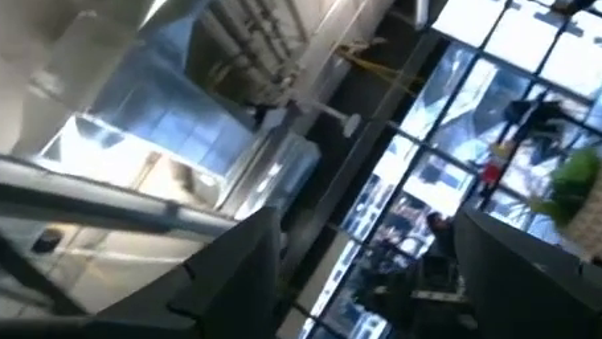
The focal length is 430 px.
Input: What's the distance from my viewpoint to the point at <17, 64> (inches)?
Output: Depth: 82.4 in.
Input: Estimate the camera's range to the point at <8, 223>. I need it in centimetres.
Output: Somewhere near 218.3 cm.
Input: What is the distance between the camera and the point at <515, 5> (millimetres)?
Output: It's 4054 mm away.
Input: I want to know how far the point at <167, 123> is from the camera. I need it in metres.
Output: Looks like 2.481 m.
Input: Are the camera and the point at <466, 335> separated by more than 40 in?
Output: no
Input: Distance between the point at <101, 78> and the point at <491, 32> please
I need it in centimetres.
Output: Around 364.4 cm, point to point.
